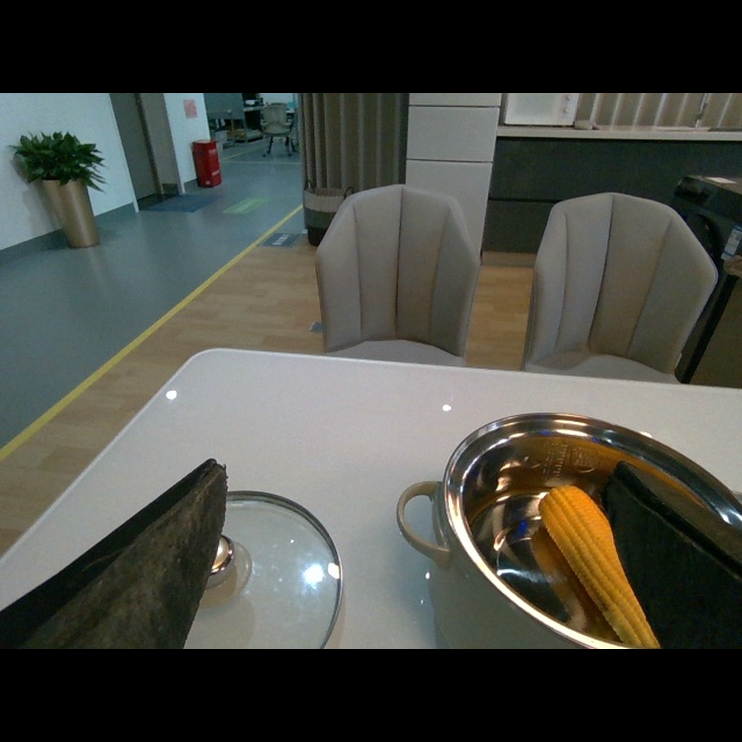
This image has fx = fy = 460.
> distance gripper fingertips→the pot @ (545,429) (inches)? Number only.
15.2
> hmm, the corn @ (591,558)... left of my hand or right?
right
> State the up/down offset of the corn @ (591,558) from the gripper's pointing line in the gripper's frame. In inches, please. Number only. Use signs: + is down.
10.3
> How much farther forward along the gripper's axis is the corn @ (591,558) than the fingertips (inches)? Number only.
7.3
